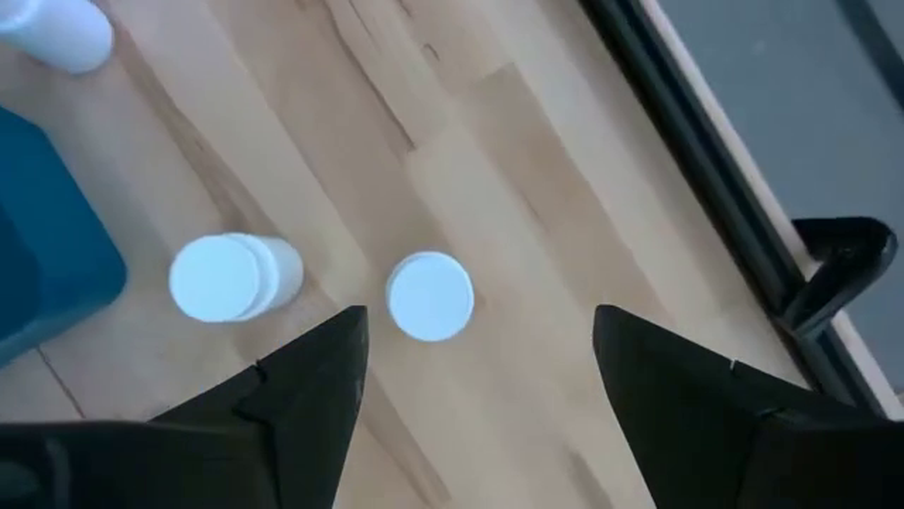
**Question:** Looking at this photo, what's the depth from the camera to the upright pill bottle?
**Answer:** 190 mm

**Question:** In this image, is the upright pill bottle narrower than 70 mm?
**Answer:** yes

